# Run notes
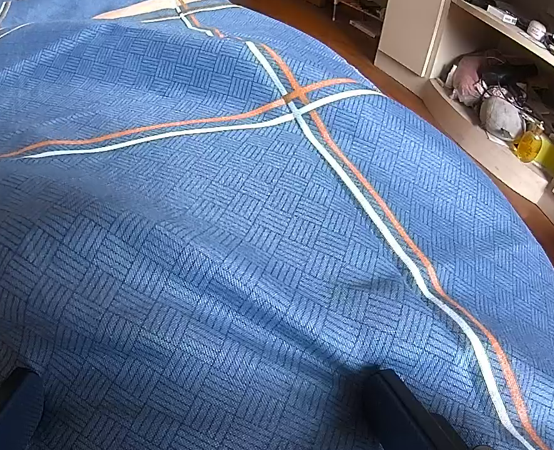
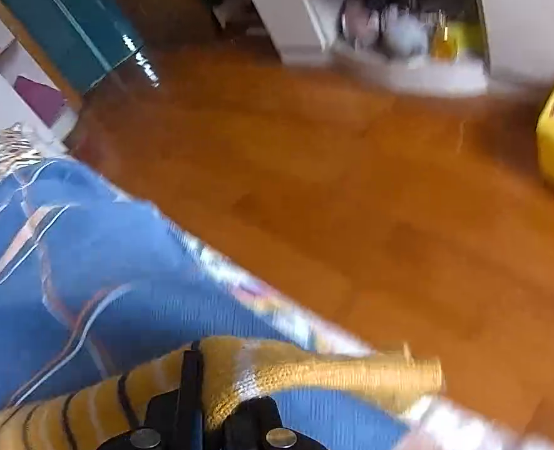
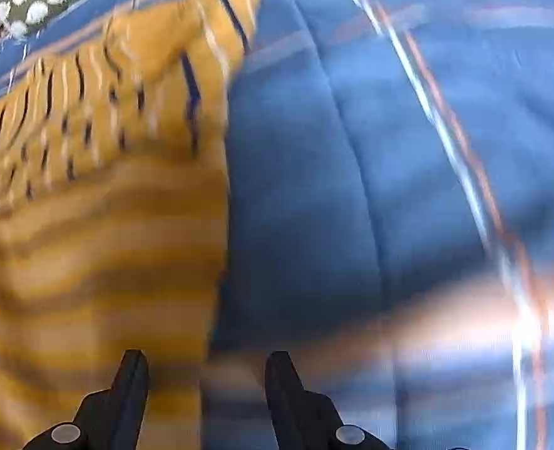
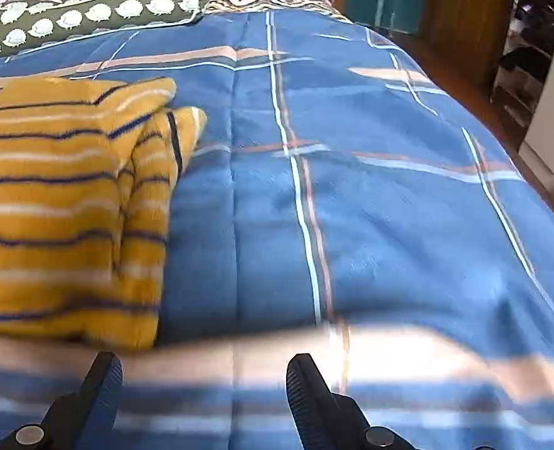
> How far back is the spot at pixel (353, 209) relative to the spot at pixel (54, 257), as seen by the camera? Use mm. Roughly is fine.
90 mm
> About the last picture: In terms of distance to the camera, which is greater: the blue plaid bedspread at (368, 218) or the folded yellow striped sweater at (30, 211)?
the blue plaid bedspread
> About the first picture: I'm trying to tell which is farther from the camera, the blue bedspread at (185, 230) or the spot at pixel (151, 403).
the blue bedspread at (185, 230)
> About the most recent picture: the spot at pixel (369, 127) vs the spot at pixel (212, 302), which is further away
the spot at pixel (369, 127)
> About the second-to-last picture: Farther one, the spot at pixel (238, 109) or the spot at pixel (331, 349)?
the spot at pixel (238, 109)
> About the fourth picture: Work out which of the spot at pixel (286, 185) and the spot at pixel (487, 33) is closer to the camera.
the spot at pixel (286, 185)
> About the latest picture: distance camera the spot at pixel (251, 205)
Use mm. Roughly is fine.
258 mm
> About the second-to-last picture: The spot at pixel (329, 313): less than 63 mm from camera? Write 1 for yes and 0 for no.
0
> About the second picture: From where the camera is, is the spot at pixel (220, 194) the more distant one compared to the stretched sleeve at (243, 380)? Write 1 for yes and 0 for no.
1
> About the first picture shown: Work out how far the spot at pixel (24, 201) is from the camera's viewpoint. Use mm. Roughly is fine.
115 mm
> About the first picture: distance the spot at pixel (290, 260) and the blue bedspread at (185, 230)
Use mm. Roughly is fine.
35 mm
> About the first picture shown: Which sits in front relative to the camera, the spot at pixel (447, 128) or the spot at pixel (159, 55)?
the spot at pixel (159, 55)
